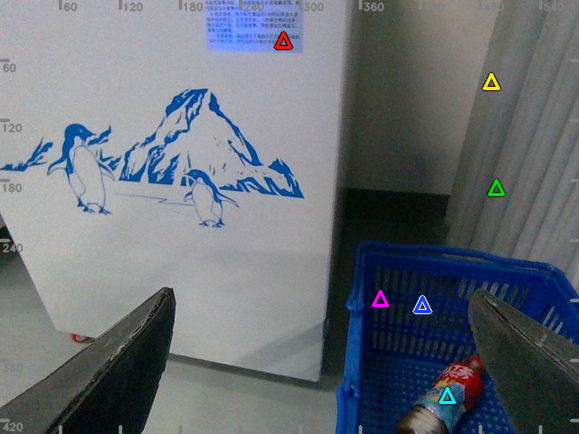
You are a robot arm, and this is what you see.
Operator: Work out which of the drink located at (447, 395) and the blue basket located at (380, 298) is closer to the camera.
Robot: drink
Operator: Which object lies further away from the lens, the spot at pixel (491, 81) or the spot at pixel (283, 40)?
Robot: spot at pixel (491, 81)
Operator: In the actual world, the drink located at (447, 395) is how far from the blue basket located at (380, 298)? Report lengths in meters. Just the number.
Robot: 0.185
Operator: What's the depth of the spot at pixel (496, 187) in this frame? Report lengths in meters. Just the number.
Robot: 0.813
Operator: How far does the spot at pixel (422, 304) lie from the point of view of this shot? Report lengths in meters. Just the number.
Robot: 0.657
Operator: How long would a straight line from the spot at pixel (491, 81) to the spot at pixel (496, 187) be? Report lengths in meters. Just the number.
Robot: 0.309
